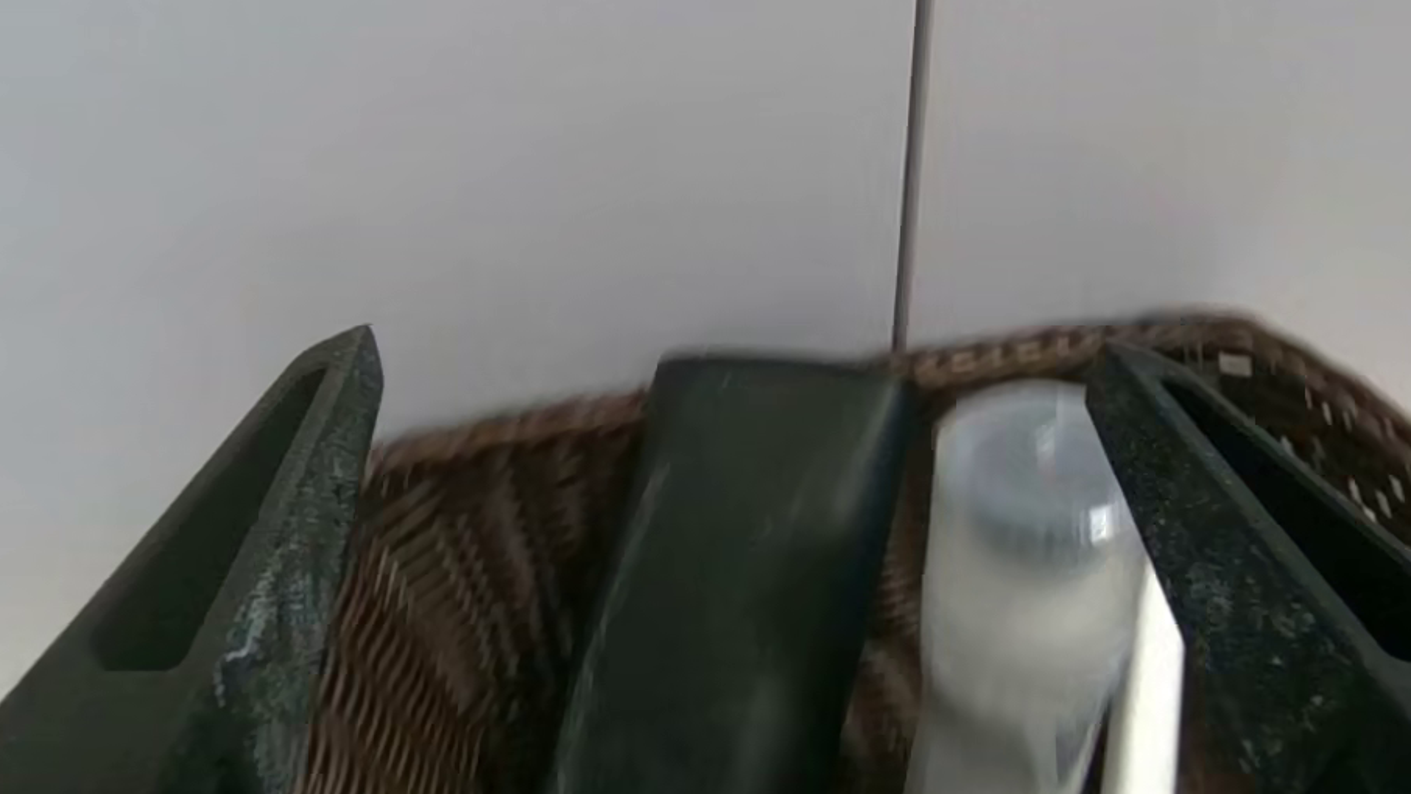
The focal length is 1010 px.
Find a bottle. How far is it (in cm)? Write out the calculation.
Position in the image: (1014, 637)
Endpoints: (921, 642), (1128, 662)
Size in the image = √((1128 - 921)² + (662 - 642)²) = 208 px
Physical size ≈ 4.0 cm
Distance from the camera = focal length · physical size / size in the image = 1010 · 4.0 / 208 = 19.4 cm
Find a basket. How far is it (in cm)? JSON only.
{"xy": [425, 637], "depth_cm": 29.4}
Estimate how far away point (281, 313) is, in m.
0.27
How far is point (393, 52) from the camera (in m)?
0.23
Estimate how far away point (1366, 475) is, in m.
0.26
